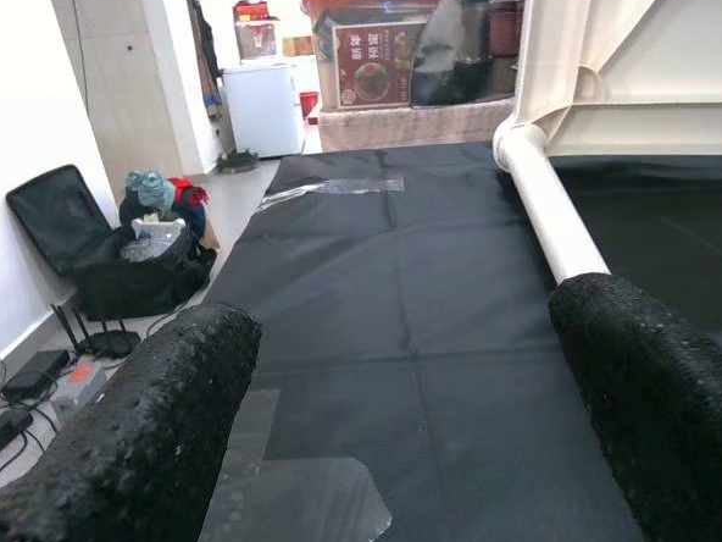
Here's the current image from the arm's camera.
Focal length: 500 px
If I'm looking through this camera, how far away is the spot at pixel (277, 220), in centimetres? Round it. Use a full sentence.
From the viewpoint of this photo, the spot at pixel (277, 220) is 50 centimetres away.
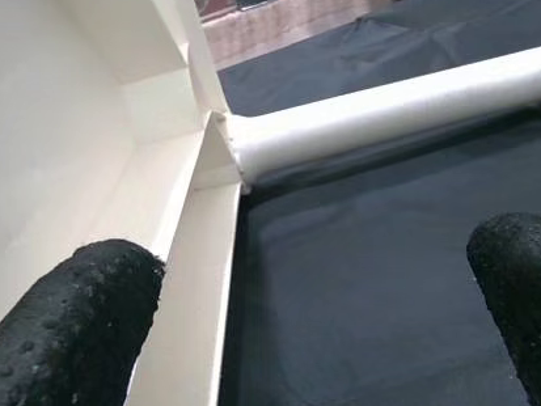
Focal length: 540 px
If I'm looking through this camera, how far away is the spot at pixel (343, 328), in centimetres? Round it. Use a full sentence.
From the viewpoint of this photo, the spot at pixel (343, 328) is 24 centimetres away.
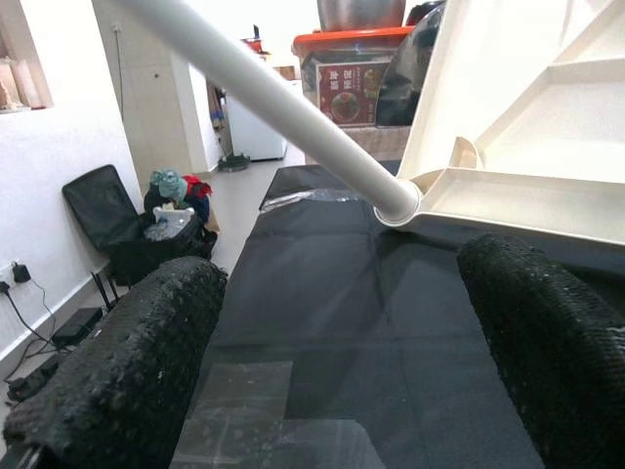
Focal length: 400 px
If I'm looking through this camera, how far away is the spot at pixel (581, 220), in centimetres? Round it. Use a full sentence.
From the viewpoint of this photo, the spot at pixel (581, 220) is 34 centimetres away.
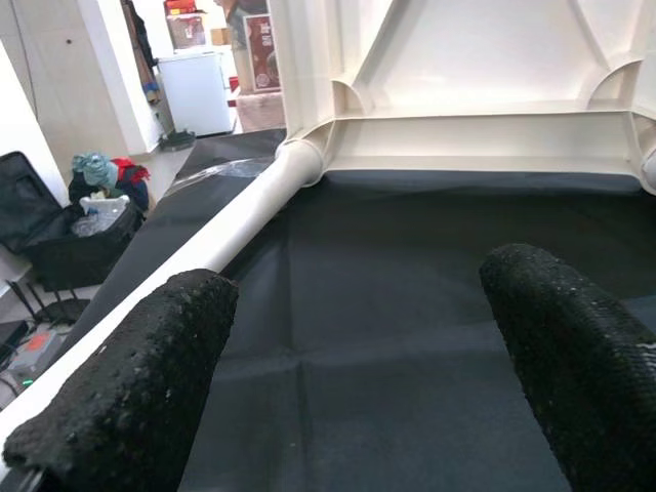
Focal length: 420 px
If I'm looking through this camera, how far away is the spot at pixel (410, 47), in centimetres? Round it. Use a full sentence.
From the viewpoint of this photo, the spot at pixel (410, 47) is 38 centimetres away.
